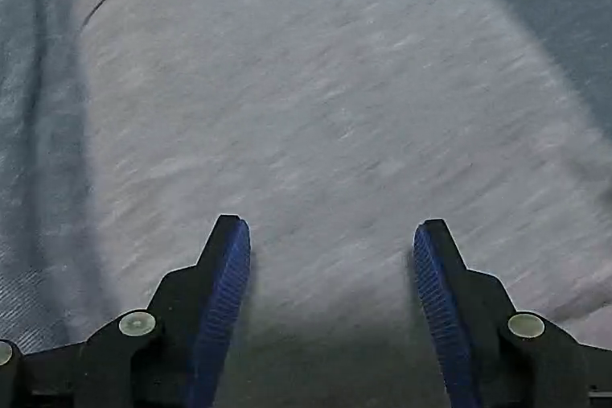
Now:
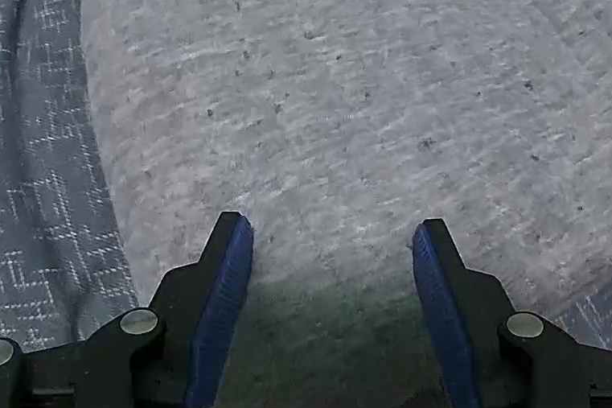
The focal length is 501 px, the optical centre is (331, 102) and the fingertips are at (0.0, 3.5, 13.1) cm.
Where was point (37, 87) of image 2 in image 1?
[51, 179]
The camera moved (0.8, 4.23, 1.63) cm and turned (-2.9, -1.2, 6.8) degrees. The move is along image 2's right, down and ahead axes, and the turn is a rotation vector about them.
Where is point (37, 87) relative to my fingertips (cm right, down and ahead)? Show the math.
Same point in image 1: (51, 179)
Lens distortion: too large to triangulate
Depth: about 18.2 cm
Right of the camera: about -12.2 cm
Down from the camera: about -0.6 cm
Offset = (right, down, depth) - fingertips = (-12.2, -0.6, 18.2) - (0.0, 3.5, 13.1) = (-12.2, -4.1, 5.1) cm
Between the fingers? no
